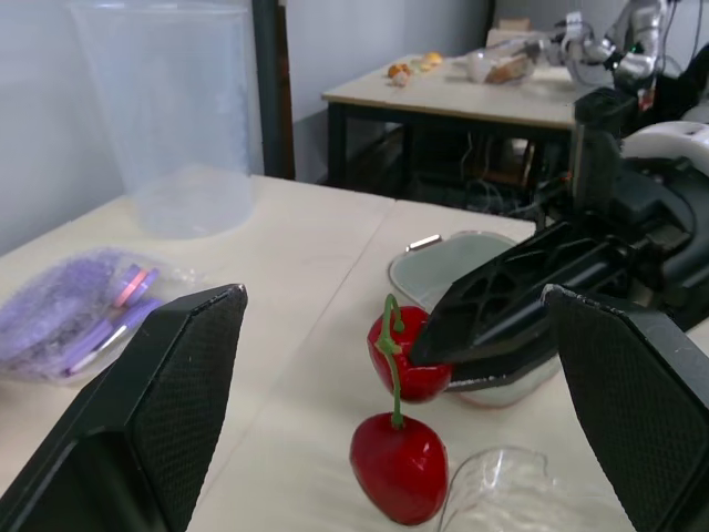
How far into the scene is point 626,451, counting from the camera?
roughly 7.2 centimeters
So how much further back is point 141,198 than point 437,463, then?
roughly 44.2 centimeters
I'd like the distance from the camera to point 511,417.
roughly 32.6 centimeters
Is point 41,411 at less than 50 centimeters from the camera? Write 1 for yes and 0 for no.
1
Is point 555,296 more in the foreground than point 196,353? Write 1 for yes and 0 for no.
0
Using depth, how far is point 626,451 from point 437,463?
roughly 5.2 centimeters
